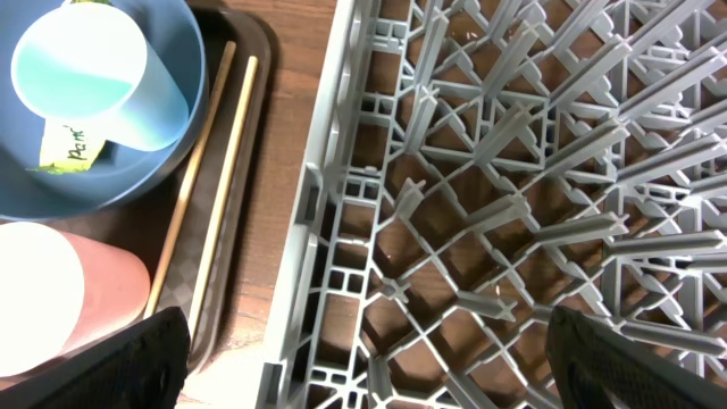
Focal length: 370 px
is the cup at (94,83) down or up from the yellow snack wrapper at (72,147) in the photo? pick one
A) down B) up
B
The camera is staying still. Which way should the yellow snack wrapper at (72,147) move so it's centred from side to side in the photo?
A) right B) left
A
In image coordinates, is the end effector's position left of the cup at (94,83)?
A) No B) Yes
A
